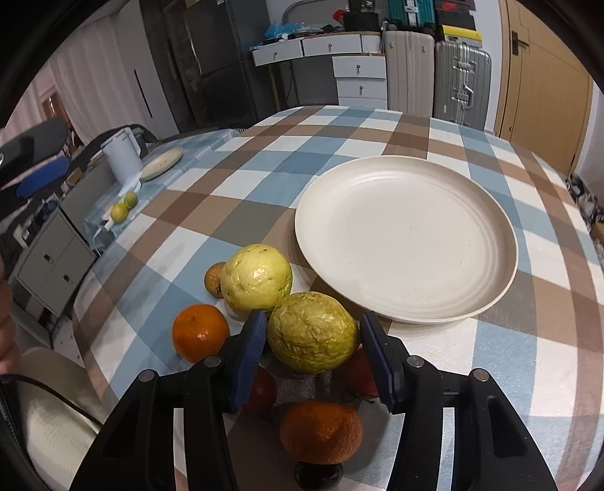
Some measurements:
Depth estimate for the spot at pixel [387, 100], please. (in cm) A rough figure will do. Number only.
120
Give me the depth of the spot at pixel [315, 372]. (in cm) A rough figure will do. Number only.
11
Which is closer to where the photo was taken from, the spot at pixel [189, 100] or the spot at pixel [450, 131]?
spot at pixel [450, 131]
how far is the spot at pixel [189, 100] from the spot at pixel [210, 363] in real life
(in cm) A rough figure will do. Number only.
276
Please identify which of the spot at pixel [162, 173] and the spot at pixel [210, 363] is nearest the camera.
spot at pixel [210, 363]
Depth estimate for the spot at pixel [188, 254], please. (in cm) A rough figure will do. Number only.
22
Roughly how far is the spot at pixel [387, 100] from the spot at pixel [450, 131] in the actual scene, in cm? A rough figure will do. Number only.
118
